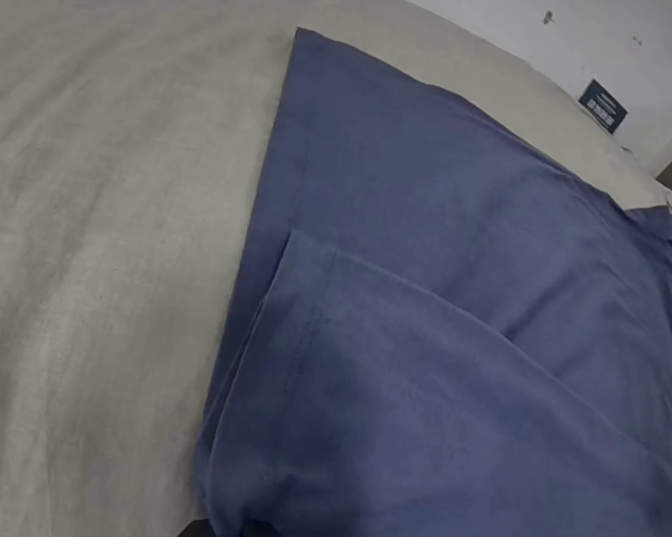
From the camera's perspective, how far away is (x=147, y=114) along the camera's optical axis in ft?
0.595

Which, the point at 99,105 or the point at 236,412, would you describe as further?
the point at 99,105

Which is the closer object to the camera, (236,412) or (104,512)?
(104,512)

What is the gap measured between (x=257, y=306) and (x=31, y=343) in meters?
0.083

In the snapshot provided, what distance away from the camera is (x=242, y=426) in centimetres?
11.6

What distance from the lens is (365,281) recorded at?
0.172m

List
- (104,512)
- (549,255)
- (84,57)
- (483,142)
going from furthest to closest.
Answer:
(483,142), (549,255), (84,57), (104,512)

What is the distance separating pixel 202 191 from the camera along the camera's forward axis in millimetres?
161

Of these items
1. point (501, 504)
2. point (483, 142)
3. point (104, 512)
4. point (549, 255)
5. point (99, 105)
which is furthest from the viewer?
point (483, 142)

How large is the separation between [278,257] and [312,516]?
0.336 feet

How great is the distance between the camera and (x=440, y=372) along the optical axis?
0.168 meters

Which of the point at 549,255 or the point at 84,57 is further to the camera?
the point at 549,255

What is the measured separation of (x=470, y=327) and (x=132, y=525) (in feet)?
0.548

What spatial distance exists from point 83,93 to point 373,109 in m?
0.189

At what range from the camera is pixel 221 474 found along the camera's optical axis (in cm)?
10.1

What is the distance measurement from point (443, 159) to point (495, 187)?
0.149 feet

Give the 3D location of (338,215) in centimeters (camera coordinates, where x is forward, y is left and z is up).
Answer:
(19.0, -0.2, 2.6)

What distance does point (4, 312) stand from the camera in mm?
96

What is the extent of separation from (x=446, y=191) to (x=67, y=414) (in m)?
0.237

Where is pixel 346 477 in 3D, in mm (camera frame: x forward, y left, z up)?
(128, -7, -75)

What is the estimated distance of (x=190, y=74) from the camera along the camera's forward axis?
21.9cm

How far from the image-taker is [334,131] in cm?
23.2

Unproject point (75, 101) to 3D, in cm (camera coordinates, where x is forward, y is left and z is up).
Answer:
(17.1, 13.5, 10.4)
